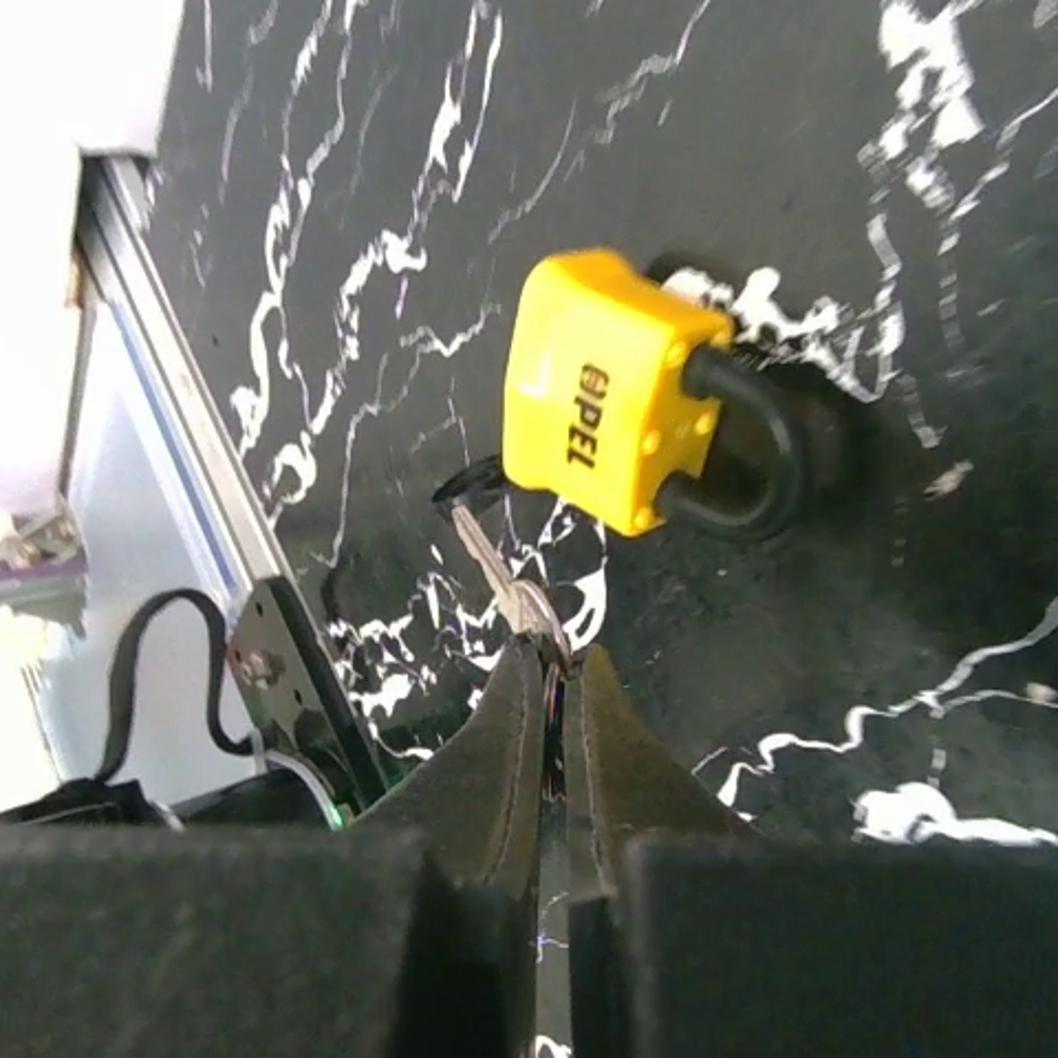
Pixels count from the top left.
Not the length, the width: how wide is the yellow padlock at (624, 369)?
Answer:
6.2 centimetres
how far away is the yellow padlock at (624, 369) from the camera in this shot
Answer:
17.3 centimetres
